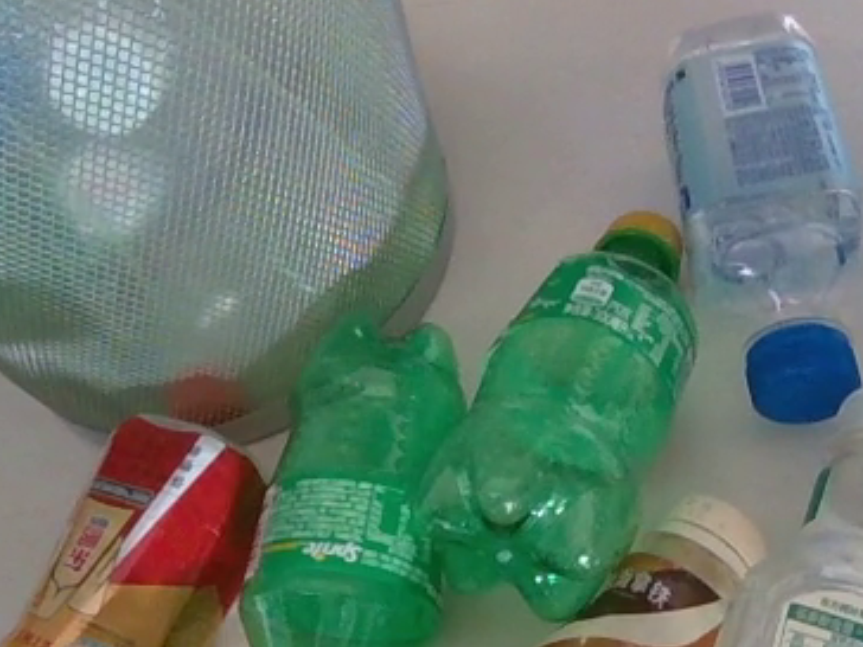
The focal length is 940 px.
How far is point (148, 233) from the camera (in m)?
0.279
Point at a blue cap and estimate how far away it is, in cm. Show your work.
Pixel: (800, 361)
Endpoints: (747, 385), (857, 358)
Apparent span = √((857 − 747)² + (385 − 358)²) = 113 px
True span ≈ 3.3 cm
Depth = focal length × true span / apparent span = 940 × 3.3 / 113 = 27.5 cm
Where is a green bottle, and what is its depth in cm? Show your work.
Pixel: (340, 598)
Endpoints: (258, 551), (438, 595)
Apparent span = √((438 − 258)² + (595 − 551)²) = 185 px
True span ≈ 5.4 cm
Depth = focal length × true span / apparent span = 940 × 5.4 / 185 = 27.4 cm
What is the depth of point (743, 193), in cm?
30.5
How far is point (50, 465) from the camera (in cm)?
39.9
